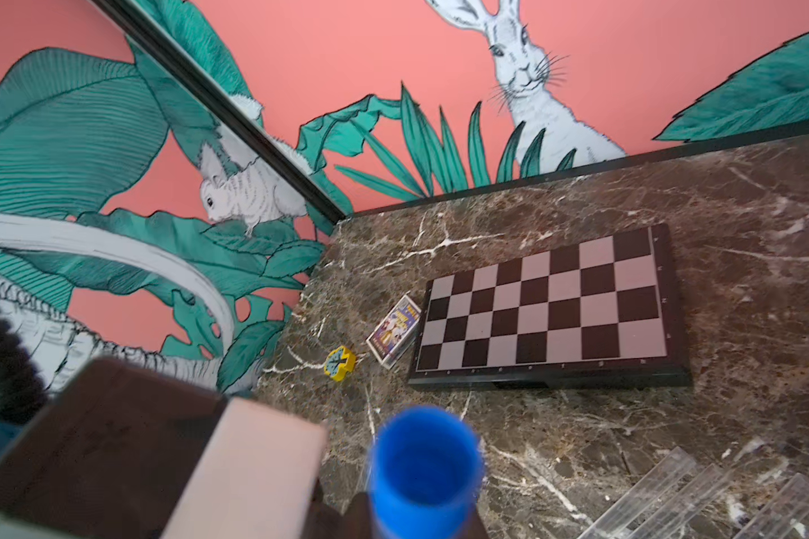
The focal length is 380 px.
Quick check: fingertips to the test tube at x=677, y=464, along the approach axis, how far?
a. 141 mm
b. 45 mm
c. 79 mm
a. 141 mm
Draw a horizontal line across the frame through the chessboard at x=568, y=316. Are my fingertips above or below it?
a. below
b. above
a. below
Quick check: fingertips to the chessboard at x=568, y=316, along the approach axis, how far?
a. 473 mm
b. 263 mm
b. 263 mm
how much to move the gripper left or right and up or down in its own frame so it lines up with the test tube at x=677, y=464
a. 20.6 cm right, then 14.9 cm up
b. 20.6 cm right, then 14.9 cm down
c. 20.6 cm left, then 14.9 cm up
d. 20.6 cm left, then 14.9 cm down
b. 20.6 cm right, then 14.9 cm down
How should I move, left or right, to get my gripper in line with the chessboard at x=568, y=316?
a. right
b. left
a. right
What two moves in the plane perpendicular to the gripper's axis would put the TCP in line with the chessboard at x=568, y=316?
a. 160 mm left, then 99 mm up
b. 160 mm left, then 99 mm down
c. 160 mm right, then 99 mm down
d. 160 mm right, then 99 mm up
c. 160 mm right, then 99 mm down
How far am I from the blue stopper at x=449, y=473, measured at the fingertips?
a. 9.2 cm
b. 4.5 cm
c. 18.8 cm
b. 4.5 cm
